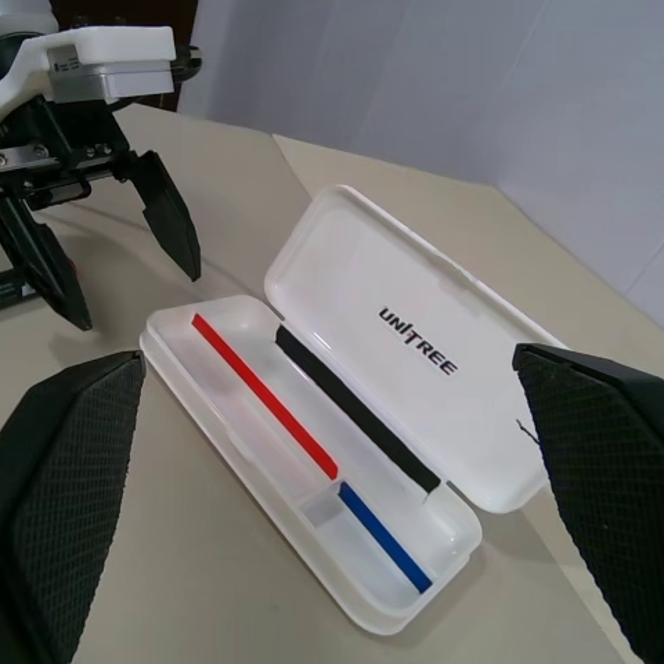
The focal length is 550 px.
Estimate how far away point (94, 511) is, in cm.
7.6
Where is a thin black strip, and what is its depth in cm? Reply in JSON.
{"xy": [321, 374], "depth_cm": 33.0}
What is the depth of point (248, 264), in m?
0.416
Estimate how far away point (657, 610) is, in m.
0.064
